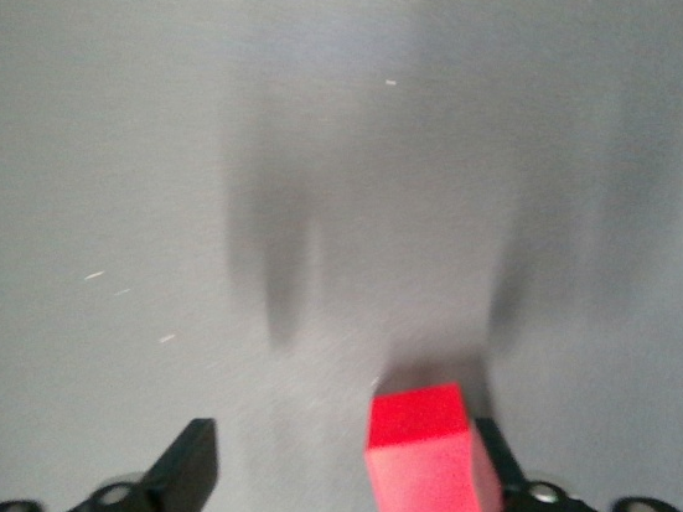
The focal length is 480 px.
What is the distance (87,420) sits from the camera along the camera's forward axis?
0.674ft

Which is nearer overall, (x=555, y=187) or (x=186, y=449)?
(x=186, y=449)

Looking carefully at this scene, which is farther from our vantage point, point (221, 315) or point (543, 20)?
point (221, 315)

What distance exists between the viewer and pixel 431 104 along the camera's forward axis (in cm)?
16.2

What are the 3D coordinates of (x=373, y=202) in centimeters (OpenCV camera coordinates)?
(1.2, -1.9, 17.2)

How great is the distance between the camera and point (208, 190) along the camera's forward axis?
177 mm

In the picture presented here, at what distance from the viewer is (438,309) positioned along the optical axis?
0.581 feet

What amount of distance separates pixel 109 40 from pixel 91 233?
0.069 m

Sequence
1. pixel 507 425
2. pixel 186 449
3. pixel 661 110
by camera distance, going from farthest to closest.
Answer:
1. pixel 507 425
2. pixel 661 110
3. pixel 186 449

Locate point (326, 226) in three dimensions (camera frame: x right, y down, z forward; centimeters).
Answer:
(-0.5, -1.1, 17.5)

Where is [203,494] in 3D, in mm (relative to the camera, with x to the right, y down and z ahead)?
(-41, 71, 142)

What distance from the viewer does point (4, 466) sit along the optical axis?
216 millimetres

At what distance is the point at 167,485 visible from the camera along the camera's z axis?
4.64 inches

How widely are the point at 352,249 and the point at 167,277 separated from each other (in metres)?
0.072

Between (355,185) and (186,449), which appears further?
(355,185)

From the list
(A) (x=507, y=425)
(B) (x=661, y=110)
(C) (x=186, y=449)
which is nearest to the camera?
(C) (x=186, y=449)

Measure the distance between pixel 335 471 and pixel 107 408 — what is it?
0.099 m

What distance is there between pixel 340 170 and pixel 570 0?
92mm

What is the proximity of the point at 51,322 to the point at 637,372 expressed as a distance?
230 millimetres

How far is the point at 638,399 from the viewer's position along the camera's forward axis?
0.175 metres

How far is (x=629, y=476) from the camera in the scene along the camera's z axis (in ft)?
0.598

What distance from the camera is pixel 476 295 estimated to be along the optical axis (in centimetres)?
17.4

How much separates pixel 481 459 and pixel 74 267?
163 millimetres
